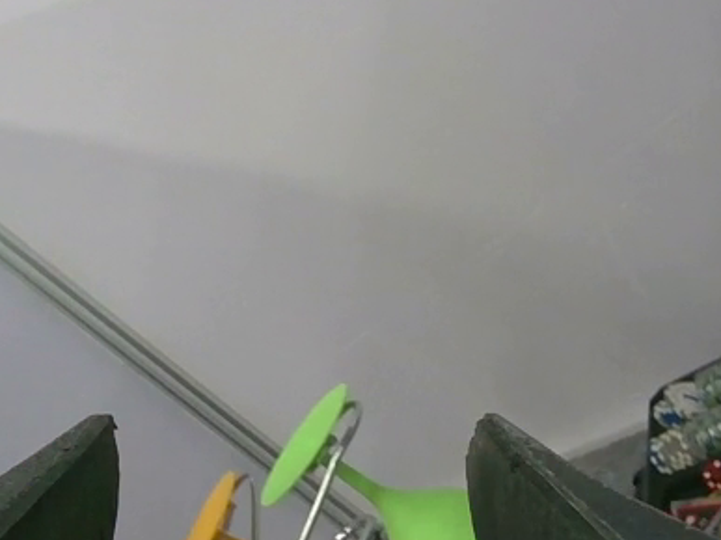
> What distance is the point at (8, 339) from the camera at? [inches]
about 37.6 inches
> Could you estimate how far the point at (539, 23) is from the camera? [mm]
about 632 millimetres
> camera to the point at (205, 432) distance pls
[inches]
about 41.7 inches
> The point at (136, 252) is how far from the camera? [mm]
about 945 millimetres
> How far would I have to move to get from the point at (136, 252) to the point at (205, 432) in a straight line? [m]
about 0.272 metres
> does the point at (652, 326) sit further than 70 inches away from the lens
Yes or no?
no
